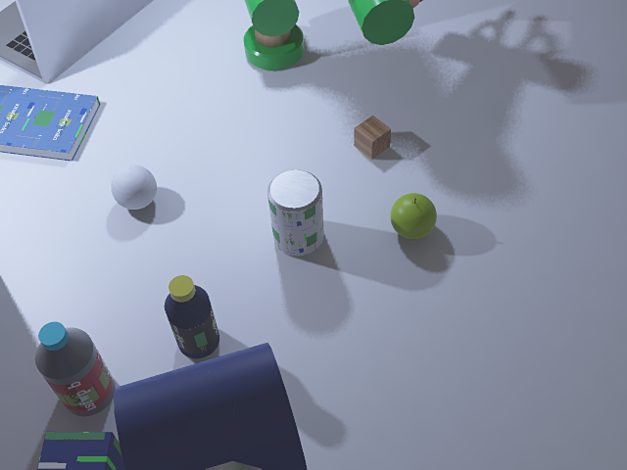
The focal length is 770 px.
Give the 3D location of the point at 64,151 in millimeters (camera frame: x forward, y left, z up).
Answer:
(1214, 393, 132)

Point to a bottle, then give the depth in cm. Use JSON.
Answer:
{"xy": [191, 318], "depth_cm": 93.6}

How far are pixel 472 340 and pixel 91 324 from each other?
0.514 metres

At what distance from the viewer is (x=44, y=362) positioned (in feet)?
2.894

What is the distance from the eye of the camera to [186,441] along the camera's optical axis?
1.578ft

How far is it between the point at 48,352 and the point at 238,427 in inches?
18.29

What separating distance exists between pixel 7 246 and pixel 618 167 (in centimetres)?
92.7

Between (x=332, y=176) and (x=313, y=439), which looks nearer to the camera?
(x=313, y=439)

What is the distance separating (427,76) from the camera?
4.310 ft

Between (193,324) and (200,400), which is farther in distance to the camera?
(193,324)

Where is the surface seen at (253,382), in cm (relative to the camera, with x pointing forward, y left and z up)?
(49.9, 3.9, -9.6)

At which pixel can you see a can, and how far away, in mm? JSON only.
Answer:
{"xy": [296, 211], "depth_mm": 1017}

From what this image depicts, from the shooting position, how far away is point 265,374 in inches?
19.77

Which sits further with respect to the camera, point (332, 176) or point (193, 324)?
point (332, 176)

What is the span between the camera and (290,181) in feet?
3.422

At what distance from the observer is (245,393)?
49.5 centimetres

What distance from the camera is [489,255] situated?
1.093m

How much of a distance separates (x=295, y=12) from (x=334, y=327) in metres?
0.540

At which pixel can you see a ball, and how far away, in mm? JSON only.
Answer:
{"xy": [133, 187], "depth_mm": 1115}

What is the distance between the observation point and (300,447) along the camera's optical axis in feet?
1.614
